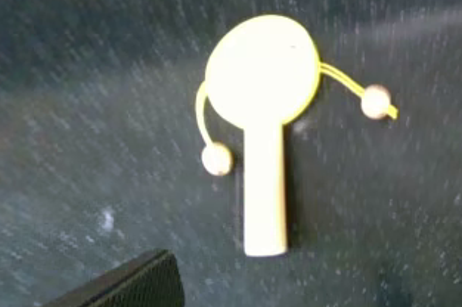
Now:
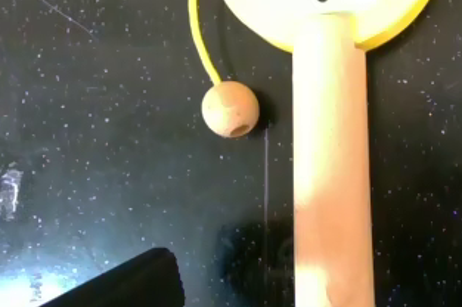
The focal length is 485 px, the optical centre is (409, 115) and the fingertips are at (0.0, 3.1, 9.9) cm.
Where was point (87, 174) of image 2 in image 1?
[147, 206]
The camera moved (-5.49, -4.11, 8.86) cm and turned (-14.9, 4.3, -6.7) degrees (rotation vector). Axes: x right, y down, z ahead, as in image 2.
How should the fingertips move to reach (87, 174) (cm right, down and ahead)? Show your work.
Same point in image 1: (147, 206)
Lens distortion: small
With the camera's turn undone = (147, 206) rotated by (14.9, -4.3, 6.7) degrees = (98, 46)
Parallax in y = 46 - 174 = -128 px
Pixels from centre = 46 - 115 = -69 px
Depth = (focal length · move down - pixels from centre · move ahead) / parallax = (485 · (-4.11) - (-69) · 8.86) / (-128) = (-1993.35 - (-611.34)) / (-128) = -1382.01 / (-128) = 10.8 cm
Right of the camera = (x - centre x) · depth / focal length = (87 - 409) · 10.8 / 485 = -7.2 cm
Down from the camera = (y - centre y) · depth / focal length = (174 - 115) · 10.8 / 485 = 1.3 cm
Offset = (right, down, depth) - fingertips = (-7.2, 1.3, 10.8) - (0.0, 3.1, 9.9) = (-7.2, -1.8, 0.9) cm
Would closing now pinch that exact spot? no
